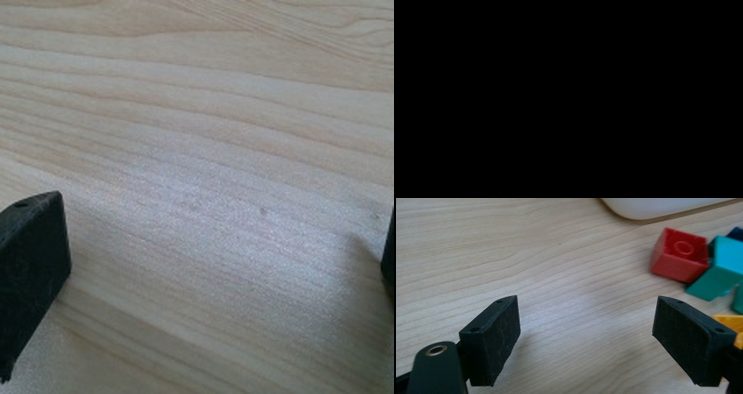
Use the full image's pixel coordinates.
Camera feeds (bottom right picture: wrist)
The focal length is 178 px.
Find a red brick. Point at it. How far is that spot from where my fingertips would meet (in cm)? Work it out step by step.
Where the fingertips would meet: pixel (585, 308), depth ~ 11.4 cm
Red brick: pixel (679, 253), depth ~ 12.6 cm
Ahead = object depth - fingertip depth = 12.6 - 11.4 = 1.2 cm
Right of the fingertips ~ 6.9 cm
Down from the fingertips ~ -3.8 cm
Total distance = sqrt(ahead**2 + right**2 + down**2) = sqrt(1.2**2 + 6.9**2 + (-3.8)**2) = 8.0 cm
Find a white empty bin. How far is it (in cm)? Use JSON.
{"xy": [658, 207], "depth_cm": 15.4}
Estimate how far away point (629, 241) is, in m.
0.159
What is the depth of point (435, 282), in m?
0.125
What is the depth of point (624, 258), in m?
0.148
